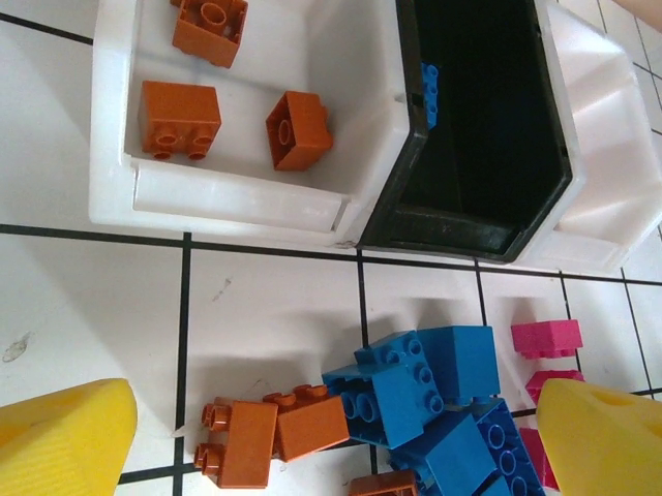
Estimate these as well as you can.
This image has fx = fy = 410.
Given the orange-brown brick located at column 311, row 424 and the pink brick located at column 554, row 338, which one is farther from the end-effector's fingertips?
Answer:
pink brick
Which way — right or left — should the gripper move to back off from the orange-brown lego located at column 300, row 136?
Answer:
right
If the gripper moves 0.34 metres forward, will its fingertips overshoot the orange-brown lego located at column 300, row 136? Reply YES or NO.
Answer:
YES
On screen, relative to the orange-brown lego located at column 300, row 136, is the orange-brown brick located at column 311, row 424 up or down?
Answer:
down
